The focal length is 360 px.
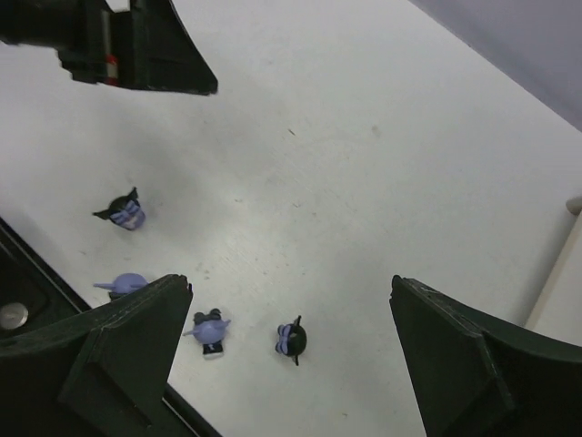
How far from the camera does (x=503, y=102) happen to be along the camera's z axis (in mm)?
593

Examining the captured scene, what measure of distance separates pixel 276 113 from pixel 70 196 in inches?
11.78

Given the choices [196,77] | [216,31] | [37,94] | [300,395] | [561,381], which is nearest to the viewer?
[561,381]

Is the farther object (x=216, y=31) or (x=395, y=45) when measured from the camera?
(x=395, y=45)

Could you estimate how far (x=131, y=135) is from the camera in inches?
19.18

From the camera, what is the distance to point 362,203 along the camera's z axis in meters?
0.503

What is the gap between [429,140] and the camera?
1.805 feet

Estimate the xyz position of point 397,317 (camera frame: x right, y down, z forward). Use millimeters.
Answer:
(41, 38, 136)

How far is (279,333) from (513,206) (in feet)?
1.321

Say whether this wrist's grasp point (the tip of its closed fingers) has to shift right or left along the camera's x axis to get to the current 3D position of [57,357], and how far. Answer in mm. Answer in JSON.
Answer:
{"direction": "left", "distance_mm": 41}

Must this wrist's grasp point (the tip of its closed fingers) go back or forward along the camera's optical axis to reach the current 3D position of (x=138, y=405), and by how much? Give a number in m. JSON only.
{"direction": "back", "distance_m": 0.049}

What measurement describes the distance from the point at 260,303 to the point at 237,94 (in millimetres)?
304

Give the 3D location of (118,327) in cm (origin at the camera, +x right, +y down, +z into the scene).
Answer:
(-4.2, 2.7, 8.8)

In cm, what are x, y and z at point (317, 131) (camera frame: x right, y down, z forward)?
(4.2, -12.6, 52.8)

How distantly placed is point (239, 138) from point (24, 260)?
1.005 feet

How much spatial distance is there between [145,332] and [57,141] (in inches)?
18.58

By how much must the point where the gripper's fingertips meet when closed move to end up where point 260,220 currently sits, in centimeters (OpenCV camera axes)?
(-3.5, -1.4, 32.6)

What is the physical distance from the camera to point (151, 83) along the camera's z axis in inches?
10.10

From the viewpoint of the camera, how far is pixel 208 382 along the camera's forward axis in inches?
16.09

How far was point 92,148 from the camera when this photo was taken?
47.4 centimetres

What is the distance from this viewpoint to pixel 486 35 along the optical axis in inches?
24.56

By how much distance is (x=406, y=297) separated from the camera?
4.97 inches

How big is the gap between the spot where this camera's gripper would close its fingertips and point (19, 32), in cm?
23.1

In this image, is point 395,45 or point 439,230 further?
point 395,45

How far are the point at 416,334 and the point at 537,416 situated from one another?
0.057m

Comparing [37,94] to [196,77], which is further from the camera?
[37,94]

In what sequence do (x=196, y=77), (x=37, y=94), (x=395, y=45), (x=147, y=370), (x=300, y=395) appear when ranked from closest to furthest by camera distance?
(x=147, y=370), (x=196, y=77), (x=300, y=395), (x=37, y=94), (x=395, y=45)
